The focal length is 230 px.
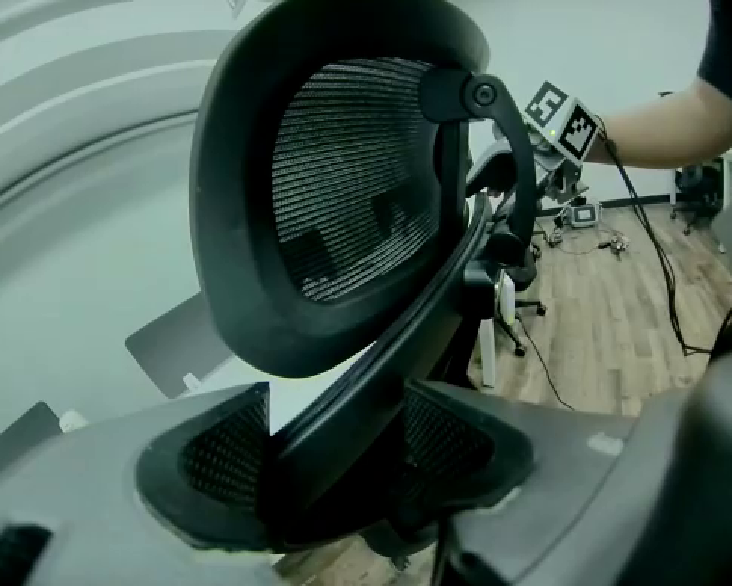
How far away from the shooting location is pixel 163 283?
702 mm

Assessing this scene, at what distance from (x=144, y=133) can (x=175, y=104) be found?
0.191m

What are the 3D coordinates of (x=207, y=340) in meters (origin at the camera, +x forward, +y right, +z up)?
(0.614, -0.497, -0.161)

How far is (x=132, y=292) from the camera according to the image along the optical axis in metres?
0.609

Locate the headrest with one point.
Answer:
(341, 180)

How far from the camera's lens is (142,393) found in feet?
1.968

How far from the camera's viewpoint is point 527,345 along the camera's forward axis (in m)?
1.180

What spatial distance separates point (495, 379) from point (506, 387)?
0.225ft

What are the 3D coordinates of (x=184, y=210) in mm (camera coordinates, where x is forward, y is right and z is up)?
(743, -761, 345)

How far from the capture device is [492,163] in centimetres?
29.8

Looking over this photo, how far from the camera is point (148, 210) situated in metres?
0.631

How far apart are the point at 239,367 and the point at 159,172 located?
871mm

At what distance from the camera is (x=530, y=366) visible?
3.524 ft

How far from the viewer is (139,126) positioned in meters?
0.525

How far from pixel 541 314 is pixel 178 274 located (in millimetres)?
1978
